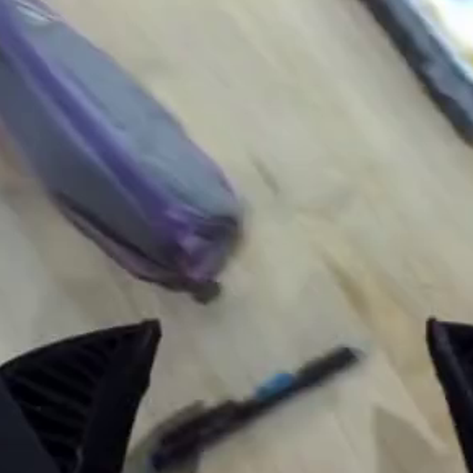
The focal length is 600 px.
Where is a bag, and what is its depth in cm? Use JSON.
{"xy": [87, 134], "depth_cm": 27.7}
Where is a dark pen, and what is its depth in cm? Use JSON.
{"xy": [248, 408], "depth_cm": 33.4}
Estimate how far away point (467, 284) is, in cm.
38.2
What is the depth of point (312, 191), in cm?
38.7
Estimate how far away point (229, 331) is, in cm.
35.1
